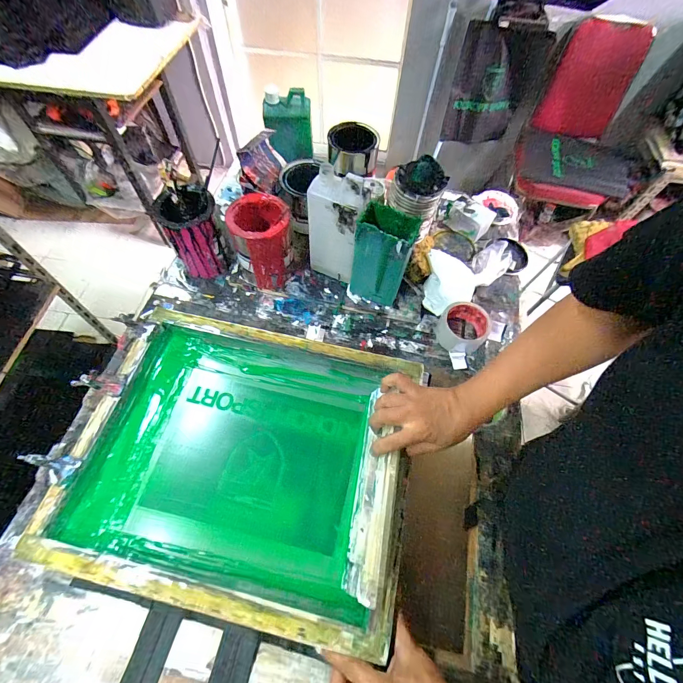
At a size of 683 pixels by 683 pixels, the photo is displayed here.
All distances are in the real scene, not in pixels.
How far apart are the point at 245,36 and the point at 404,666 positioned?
7.645 feet

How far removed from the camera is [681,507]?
407 millimetres

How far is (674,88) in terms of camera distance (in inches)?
52.99

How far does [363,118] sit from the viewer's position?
6.769ft

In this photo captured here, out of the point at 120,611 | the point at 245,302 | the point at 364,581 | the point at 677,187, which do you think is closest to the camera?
the point at 364,581

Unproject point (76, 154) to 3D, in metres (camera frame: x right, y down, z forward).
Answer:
(-1.254, -0.884, 1.576)

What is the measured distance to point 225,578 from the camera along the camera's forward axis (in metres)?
0.460

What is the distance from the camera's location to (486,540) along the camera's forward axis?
0.503m

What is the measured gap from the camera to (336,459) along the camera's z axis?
21.38 inches

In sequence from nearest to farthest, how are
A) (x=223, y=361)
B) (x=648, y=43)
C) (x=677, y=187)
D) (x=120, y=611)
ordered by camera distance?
(x=120, y=611) → (x=223, y=361) → (x=648, y=43) → (x=677, y=187)

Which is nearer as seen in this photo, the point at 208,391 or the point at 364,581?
the point at 364,581

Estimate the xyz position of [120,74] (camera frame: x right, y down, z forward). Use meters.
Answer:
(-0.966, -1.167, 1.459)

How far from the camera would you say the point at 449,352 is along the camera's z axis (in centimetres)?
64.7

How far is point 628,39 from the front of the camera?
4.322 feet

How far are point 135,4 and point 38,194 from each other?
1075 mm

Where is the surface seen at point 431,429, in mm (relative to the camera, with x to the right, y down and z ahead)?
(118, 115, 434)

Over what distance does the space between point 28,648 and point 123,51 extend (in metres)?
1.990

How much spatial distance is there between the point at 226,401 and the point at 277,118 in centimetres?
55.1

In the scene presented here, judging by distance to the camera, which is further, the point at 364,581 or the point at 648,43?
the point at 648,43

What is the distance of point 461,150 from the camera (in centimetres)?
167.7

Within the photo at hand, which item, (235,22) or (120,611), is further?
(235,22)

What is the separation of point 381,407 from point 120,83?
1.898 m

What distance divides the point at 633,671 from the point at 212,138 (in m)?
2.371
